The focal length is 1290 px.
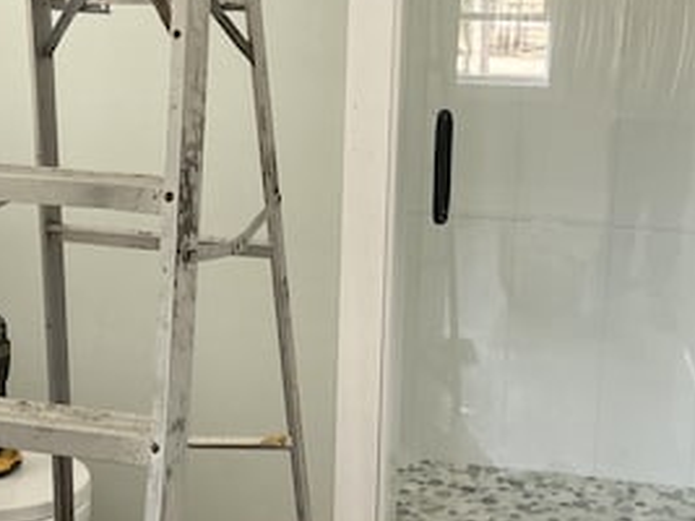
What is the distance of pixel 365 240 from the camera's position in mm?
2485

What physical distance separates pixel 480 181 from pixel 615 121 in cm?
36

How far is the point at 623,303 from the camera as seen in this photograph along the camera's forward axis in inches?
128

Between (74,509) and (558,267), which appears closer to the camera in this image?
(74,509)

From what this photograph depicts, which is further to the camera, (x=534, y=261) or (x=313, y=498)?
(x=534, y=261)

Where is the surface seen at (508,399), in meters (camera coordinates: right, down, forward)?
(0.42, 0.36, 3.36)

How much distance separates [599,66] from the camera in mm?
3128

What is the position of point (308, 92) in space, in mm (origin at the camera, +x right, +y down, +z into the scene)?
(-76, -325, 2496)

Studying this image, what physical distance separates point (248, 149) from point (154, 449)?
1129 mm

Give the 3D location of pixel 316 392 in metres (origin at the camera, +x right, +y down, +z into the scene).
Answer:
(-0.06, 0.26, 2.58)

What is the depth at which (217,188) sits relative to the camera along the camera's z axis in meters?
2.57

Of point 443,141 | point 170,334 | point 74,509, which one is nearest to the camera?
point 170,334

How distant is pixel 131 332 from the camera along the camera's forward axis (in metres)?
2.66

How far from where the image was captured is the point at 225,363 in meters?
2.64

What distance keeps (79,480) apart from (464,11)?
1.51 meters

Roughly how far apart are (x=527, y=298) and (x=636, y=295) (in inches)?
10.7

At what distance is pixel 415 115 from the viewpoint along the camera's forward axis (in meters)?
3.19

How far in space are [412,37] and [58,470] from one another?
4.80 ft

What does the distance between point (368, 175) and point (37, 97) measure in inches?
27.9

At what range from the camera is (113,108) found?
255 centimetres

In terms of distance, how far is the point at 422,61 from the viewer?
125 inches

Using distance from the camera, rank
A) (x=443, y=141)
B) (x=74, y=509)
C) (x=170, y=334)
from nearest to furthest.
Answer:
(x=170, y=334)
(x=74, y=509)
(x=443, y=141)

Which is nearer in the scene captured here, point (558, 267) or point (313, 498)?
point (313, 498)
